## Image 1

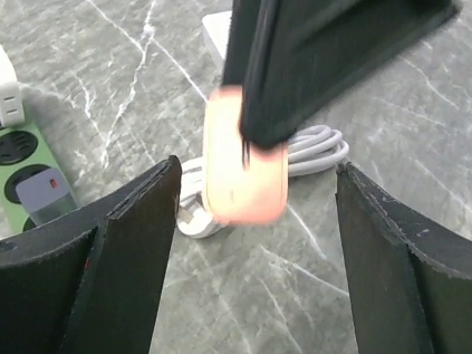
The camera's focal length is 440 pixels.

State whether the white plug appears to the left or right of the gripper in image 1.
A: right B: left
B
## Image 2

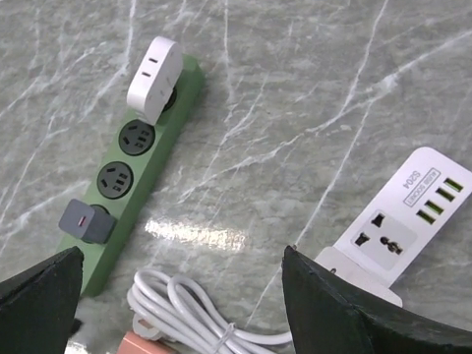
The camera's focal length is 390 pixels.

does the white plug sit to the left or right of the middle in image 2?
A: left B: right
A
